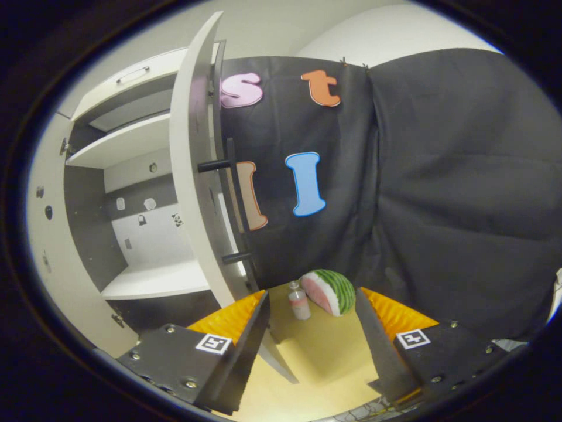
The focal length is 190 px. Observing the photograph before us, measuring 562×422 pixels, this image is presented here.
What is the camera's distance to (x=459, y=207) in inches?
15.65

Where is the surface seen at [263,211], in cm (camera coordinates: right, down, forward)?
(-6.8, 0.1, 70.5)

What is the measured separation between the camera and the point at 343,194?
0.744m

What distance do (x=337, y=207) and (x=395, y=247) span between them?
0.351m

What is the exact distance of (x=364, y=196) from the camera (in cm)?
76.8

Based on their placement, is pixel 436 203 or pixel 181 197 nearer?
pixel 181 197

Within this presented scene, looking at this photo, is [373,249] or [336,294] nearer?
[336,294]

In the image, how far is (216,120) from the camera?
303mm

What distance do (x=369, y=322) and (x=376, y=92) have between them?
104.2cm

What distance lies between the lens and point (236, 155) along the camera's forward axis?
65.2cm

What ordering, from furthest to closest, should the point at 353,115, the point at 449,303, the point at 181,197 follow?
the point at 353,115 > the point at 449,303 > the point at 181,197

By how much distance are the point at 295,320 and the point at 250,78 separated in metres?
1.080

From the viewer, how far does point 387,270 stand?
0.812m

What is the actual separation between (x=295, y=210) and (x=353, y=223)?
281mm

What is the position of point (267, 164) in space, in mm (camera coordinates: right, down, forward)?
(-52, -196, 680)

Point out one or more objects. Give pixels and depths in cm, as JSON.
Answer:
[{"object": "small bottle", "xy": [298, 302], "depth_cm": 53.5}, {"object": "black cloth wall", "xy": [460, 193], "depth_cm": 38.8}, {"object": "watermelon slice", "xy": [328, 291], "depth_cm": 53.6}]

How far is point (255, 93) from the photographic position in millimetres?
622

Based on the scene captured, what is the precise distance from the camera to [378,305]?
0.328 feet
